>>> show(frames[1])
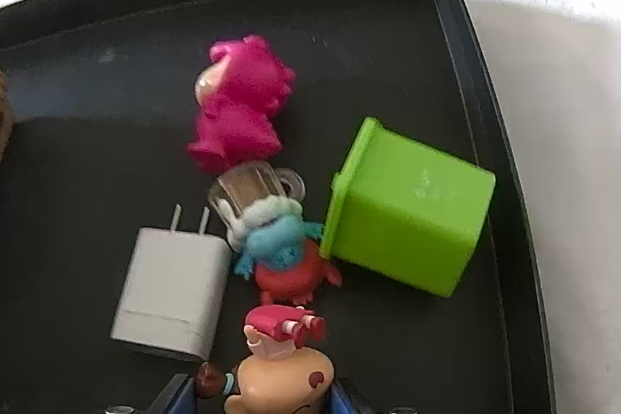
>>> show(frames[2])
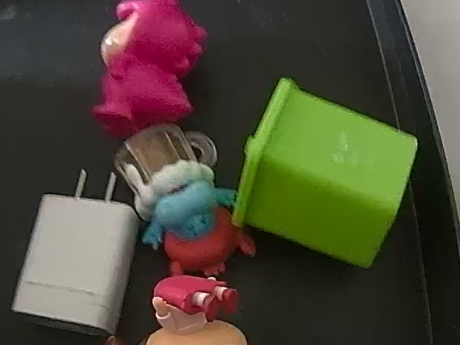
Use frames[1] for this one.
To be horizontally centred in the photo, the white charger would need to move right.
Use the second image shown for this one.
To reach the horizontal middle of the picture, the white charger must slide right.
